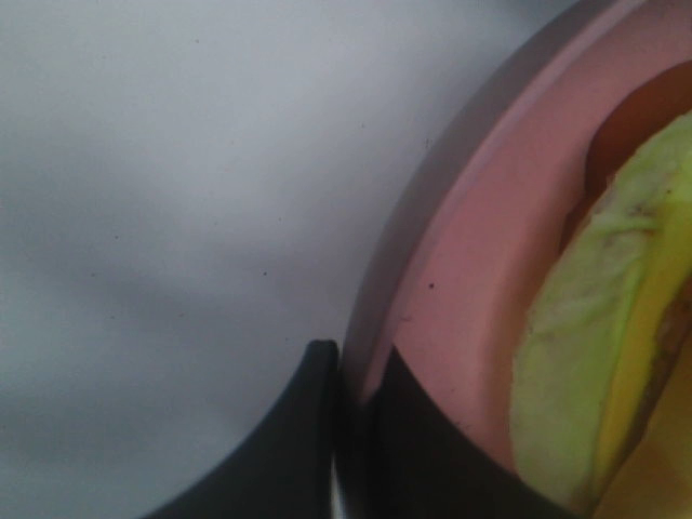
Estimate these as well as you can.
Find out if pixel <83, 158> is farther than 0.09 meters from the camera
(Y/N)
Y
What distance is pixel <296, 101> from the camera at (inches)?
Roughly 8 inches
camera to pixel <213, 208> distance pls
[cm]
Roughly 19 centimeters
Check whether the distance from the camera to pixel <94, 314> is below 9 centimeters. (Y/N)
N
